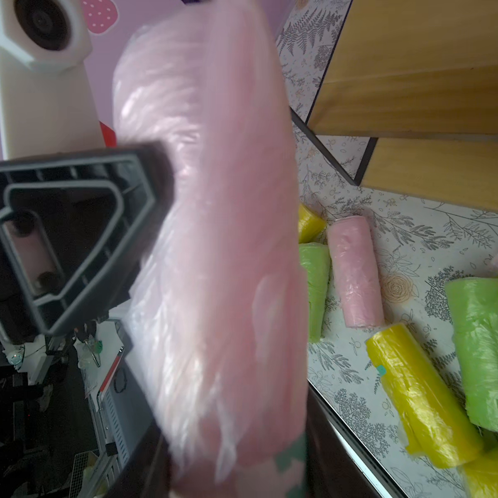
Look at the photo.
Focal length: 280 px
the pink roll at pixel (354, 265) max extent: 142 millimeters
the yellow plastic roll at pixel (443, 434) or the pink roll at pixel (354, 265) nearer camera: the yellow plastic roll
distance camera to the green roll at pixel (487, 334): 275 millimeters
